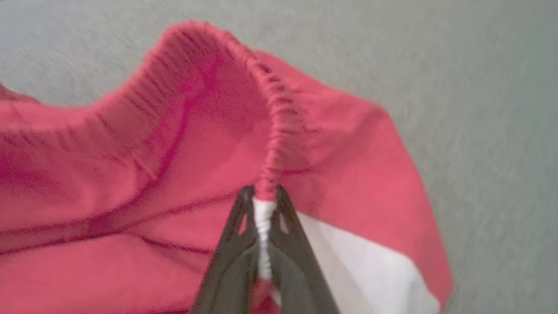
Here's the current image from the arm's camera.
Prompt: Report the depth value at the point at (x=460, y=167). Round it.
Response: 6 inches.

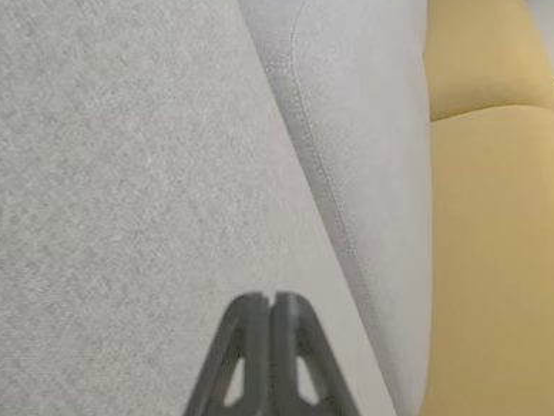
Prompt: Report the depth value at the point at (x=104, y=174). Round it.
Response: 9 inches.

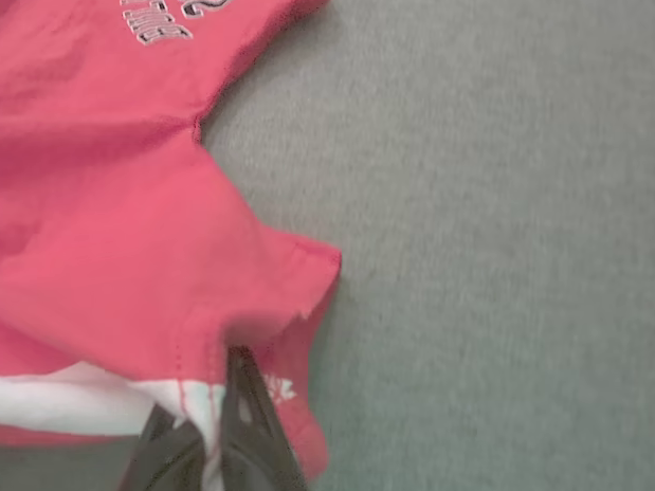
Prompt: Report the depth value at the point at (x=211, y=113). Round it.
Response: 10 inches.

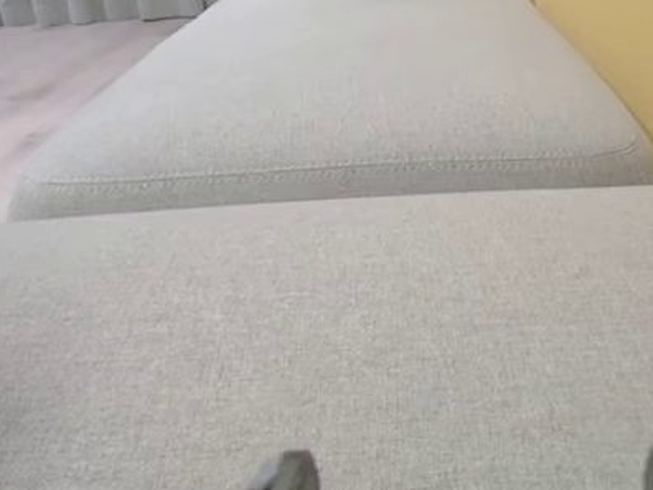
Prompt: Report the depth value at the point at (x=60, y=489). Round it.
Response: 10 inches.

